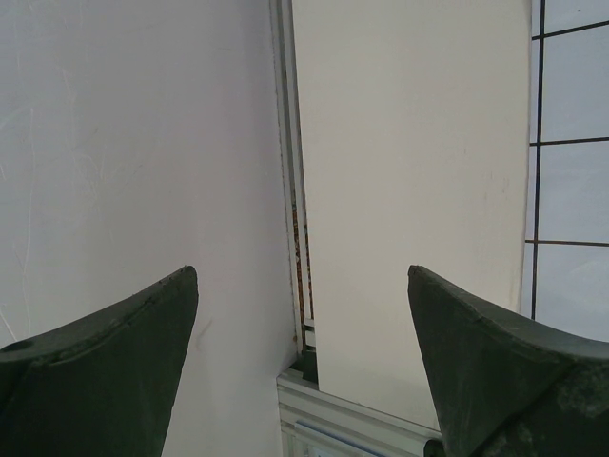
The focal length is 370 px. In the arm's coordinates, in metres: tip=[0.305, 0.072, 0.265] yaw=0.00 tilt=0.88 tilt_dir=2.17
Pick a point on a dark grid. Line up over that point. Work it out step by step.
Dark grid: pixel (536, 242)
Where the gripper would land: (453, 206)
Gap right in the image ≈ 0.071 m
Gap up in the image ≈ -0.027 m
Image right, in the arm's axes = (cos(yaw), sin(yaw)) = (cos(0.00), sin(0.00)) = (1.000, 0.000)
Image up, in the arm's axes = (-sin(yaw), cos(yaw)) = (0.000, 1.000)
Move = gap right × image right + gap up × image up = 0.071 × (1.000, 0.000) + (-0.027) × (0.000, 1.000) = (0.071, -0.027) m
Target = tip + move = (0.305, 0.072) + (0.071, -0.027) = (0.376, 0.045) m
Distance to move = √(0.071² + (-0.027)²) = 0.076 m
Lined up to begin with (within 0.02 m)? 0.076 ≥ 0.02, so no
